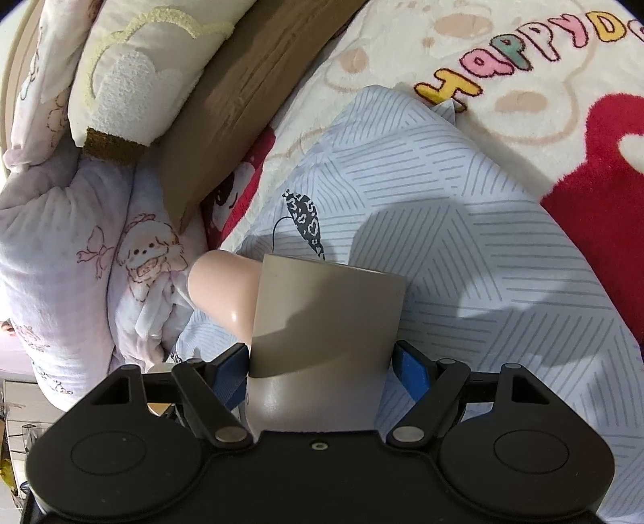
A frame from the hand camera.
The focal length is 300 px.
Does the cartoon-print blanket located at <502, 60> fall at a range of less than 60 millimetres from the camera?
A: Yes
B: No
B
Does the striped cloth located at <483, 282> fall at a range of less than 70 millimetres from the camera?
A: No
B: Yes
A
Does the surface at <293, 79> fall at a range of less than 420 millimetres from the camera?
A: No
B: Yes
B
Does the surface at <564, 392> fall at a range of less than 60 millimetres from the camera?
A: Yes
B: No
B
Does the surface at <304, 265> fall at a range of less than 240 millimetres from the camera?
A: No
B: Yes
B
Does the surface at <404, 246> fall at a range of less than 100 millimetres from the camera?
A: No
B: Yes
A
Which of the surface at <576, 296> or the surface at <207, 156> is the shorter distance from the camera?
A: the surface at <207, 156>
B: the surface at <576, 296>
B
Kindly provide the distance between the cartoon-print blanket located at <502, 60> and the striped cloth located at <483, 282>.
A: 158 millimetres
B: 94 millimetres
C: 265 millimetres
A
